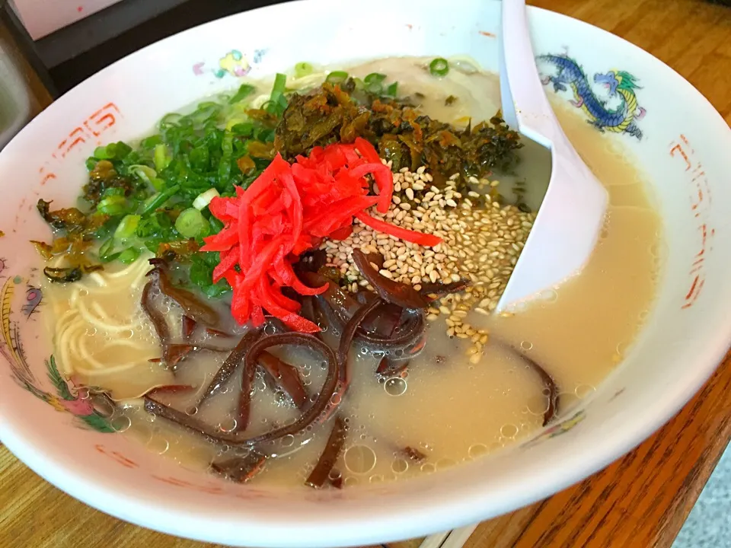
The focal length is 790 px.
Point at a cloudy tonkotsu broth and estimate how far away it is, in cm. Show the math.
Pixel: (460, 327)
Opposite edges: (81, 382), (661, 245)
Span in pixels = √((661 − 81)² + (382 − 245)²) = 596 px
Actual span ≈ 16.5 cm
Distance = focal length × actual span ÷ span in pixels = 790 × 16.5 ÷ 596 = 21.9 cm
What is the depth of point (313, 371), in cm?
21.7
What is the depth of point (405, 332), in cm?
21.5
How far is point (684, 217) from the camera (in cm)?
22.6
